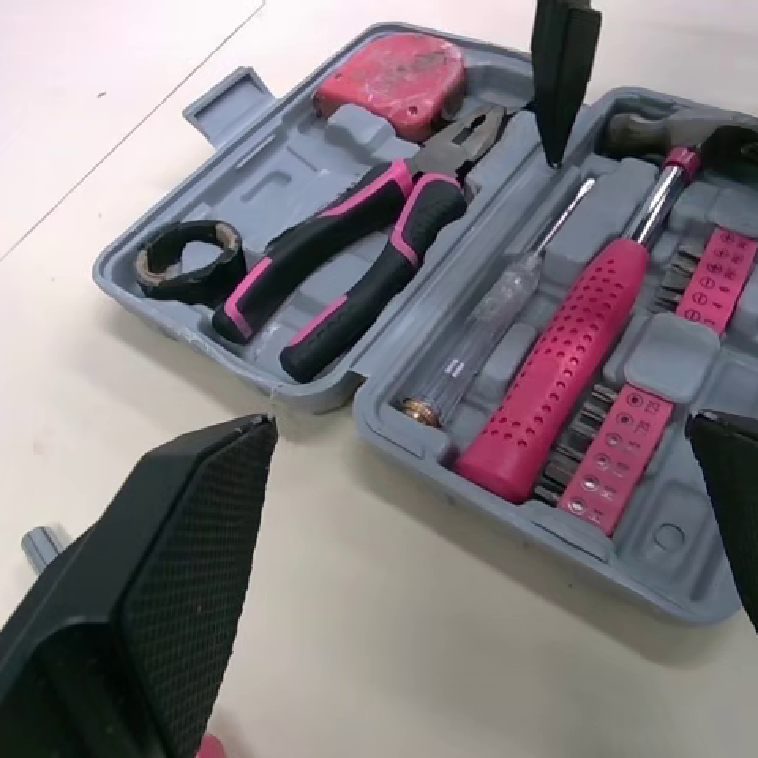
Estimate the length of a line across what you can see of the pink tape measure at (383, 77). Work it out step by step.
Physical span ≈ 6.0 cm
Edge pixels: (340, 66), (459, 98)
Span in the image = √((459 − 340)² + (98 − 66)²) = 123 px
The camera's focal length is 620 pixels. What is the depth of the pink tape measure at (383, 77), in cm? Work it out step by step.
Depth = focal length × physical span ÷ span in the image = 620 × 6.0 ÷ 123 = 30.2 cm
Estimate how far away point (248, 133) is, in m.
0.28
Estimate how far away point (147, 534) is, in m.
0.06
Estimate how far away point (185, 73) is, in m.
0.39
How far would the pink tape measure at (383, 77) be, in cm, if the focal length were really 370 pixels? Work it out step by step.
Depth = focal length × physical span ÷ span in the image = 370 × 6.0 ÷ 123 = 18.0 cm
